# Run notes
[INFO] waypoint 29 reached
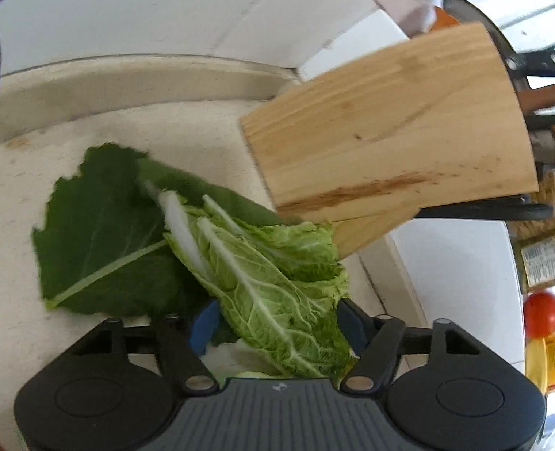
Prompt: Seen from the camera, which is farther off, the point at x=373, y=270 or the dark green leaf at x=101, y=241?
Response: The point at x=373, y=270

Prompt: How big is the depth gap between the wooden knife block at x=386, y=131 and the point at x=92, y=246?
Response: 4 centimetres

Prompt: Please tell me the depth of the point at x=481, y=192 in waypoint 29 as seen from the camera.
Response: 13 centimetres

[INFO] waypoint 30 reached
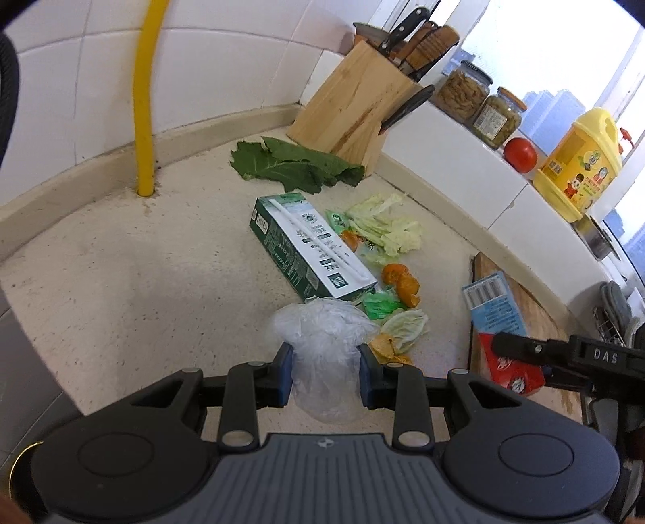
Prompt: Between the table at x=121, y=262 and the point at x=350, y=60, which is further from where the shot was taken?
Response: The point at x=350, y=60

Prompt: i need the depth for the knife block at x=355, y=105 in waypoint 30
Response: 40 centimetres

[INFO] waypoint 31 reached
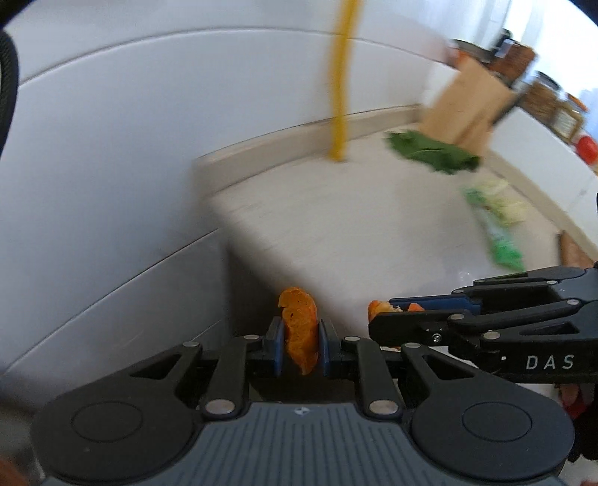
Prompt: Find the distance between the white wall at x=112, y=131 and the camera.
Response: 18 centimetres

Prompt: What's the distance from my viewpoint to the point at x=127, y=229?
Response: 26 centimetres

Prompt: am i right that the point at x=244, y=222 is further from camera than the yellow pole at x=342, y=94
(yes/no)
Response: No

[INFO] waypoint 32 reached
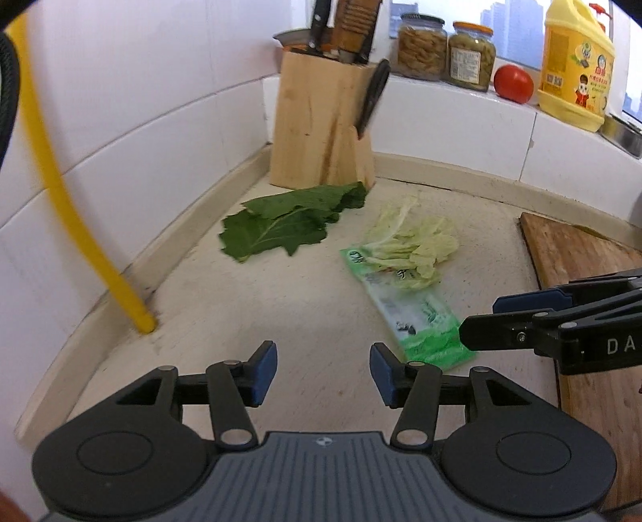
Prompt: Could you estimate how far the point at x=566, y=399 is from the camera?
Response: 18 centimetres

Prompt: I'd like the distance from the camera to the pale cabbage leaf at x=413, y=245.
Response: 33 centimetres

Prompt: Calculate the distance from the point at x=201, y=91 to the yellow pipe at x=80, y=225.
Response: 23 centimetres

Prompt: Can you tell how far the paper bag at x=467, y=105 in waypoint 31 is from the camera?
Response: 41 centimetres

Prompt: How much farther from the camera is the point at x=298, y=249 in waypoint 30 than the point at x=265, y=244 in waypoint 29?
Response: 9 centimetres

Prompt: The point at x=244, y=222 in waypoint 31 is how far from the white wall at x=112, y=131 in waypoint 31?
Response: 16 centimetres

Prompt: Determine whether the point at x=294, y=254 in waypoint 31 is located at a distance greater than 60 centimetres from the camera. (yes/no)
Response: No

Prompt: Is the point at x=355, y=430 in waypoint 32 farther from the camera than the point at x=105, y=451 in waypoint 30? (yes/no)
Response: Yes

